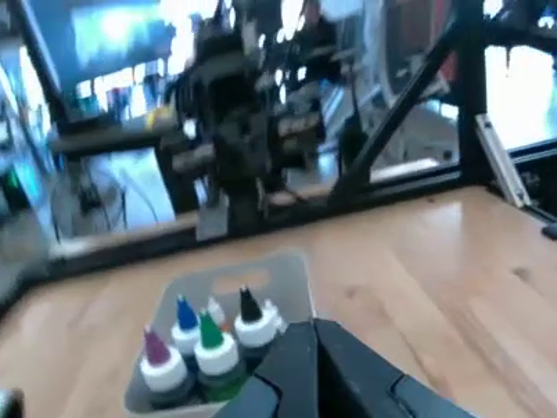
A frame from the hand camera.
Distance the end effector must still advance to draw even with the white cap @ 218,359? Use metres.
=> The white cap @ 218,359: 0.151 metres.
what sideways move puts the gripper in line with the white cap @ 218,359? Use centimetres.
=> It comes to 4.2 centimetres left.
